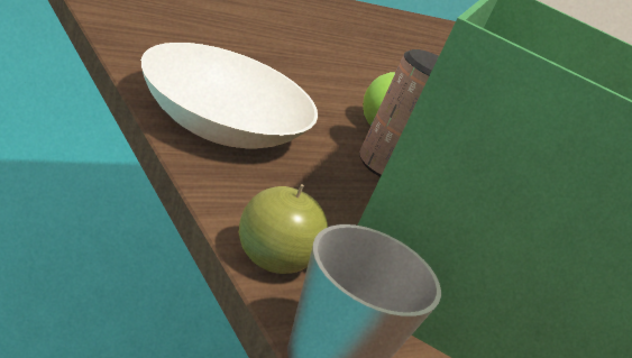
camera range to the point at 393,129: 71 centimeters
more distant of the cup at pixel 348,326 / the bowl at pixel 227,95: The bowl
the point at 356,95 vs the point at 369,209 depth delta: 40 centimeters
